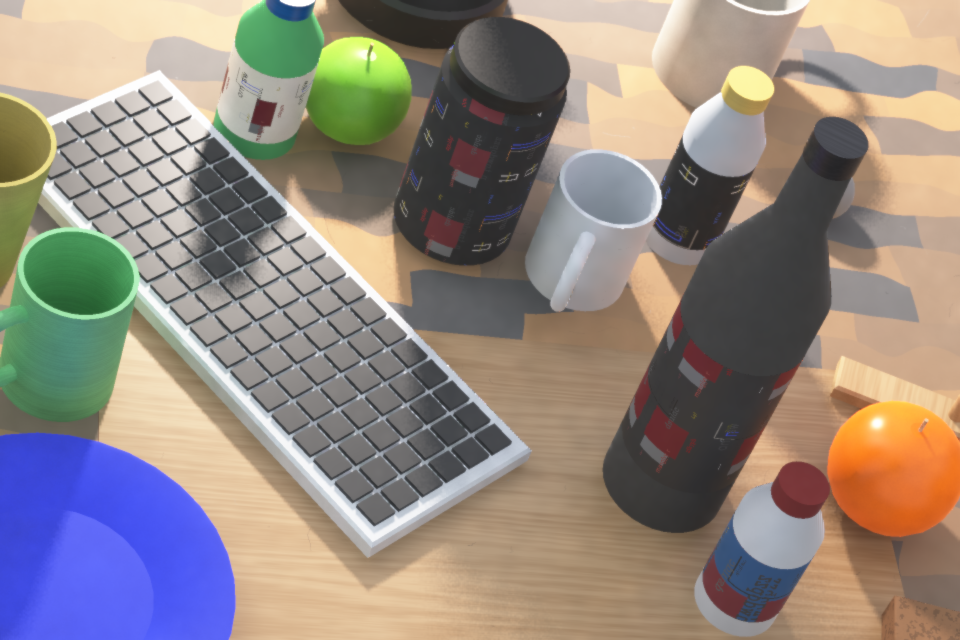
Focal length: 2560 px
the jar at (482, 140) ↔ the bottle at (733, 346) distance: 0.2 meters
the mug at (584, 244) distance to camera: 1.6 meters
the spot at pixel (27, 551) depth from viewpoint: 1.4 meters
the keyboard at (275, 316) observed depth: 1.5 meters
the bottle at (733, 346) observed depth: 1.4 meters
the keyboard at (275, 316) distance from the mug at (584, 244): 0.2 meters
